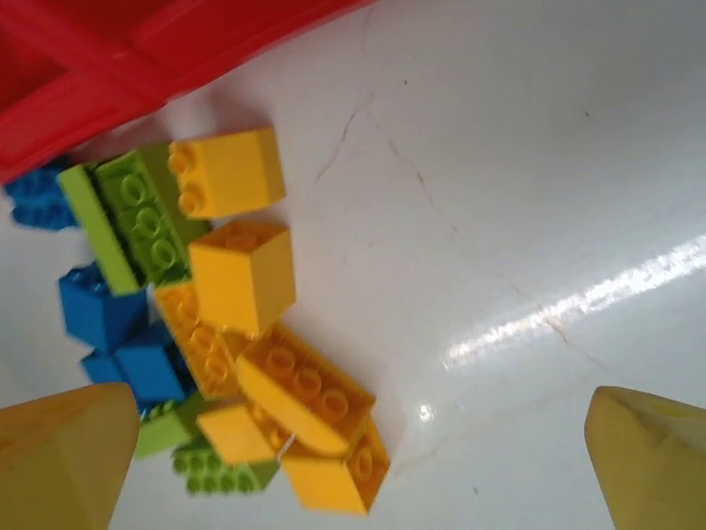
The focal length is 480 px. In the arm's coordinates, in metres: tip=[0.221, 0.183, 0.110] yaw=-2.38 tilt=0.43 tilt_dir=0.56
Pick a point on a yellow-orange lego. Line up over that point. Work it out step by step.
Yellow-orange lego: pixel (228, 174)
Where the gripper would land: (471, 237)
Error right in the image ≈ -0.093 m
Error up in the image ≈ 0.020 m
Image right, in the arm's axes = (cos(yaw), sin(yaw)) = (cos(-2.38), sin(-2.38)) = (-0.724, -0.690)
Image up, in the arm's axes = (-sin(yaw), cos(yaw)) = (0.690, -0.724)
Move = error right · image right + error up · image up = -0.093 · (-0.724, -0.690) + 0.020 · (0.690, -0.724) = (0.081, 0.050) m
New position = tip + move = (0.221, 0.183) + (0.081, 0.050) = (0.302, 0.233) m
Distance to move = √(0.081² + 0.050²) = 0.095 m
Already lined up (within 0.02 m)? 0.095 ≥ 0.02, so no
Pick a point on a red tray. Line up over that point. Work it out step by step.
Red tray: pixel (88, 35)
Where the gripper would land: (471, 237)
Error right in the image ≈ -0.112 m
Error up in the image ≈ 0.071 m
Image right, in the arm's axes = (cos(yaw), sin(yaw)) = (cos(-2.38), sin(-2.38)) = (-0.724, -0.690)
Image up, in the arm's axes = (-sin(yaw), cos(yaw)) = (0.690, -0.724)
Move = error right · image right + error up · image up = -0.112 · (-0.724, -0.690) + 0.071 · (0.690, -0.724) = (0.130, 0.026) m
New position = tip + move = (0.221, 0.183) + (0.130, 0.026) = (0.351, 0.209) m
Distance to move = √(0.130² + 0.026²) = 0.133 m
Already lined up (within 0.02 m)? 0.133 ≥ 0.02, so no
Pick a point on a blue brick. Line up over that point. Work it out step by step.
Blue brick: pixel (101, 319)
Where the gripper would land: (471, 237)
Error right in the image ≈ -0.181 m
Error up in the image ≈ -0.065 m
Image right, in the arm's axes = (cos(yaw), sin(yaw)) = (cos(-2.38), sin(-2.38)) = (-0.724, -0.690)
Image up, in the arm's axes = (-sin(yaw), cos(yaw)) = (0.690, -0.724)
Move = error right · image right + error up · image up = -0.181 · (-0.724, -0.690) + (-0.065) · (0.690, -0.724) = (0.086, 0.172) m
New position = tip + move = (0.221, 0.183) + (0.086, 0.172) = (0.307, 0.355) m
Distance to move = √(0.086² + 0.172²) = 0.192 m
Already lined up (within 0.02 m)? 0.192 ≥ 0.02, so no
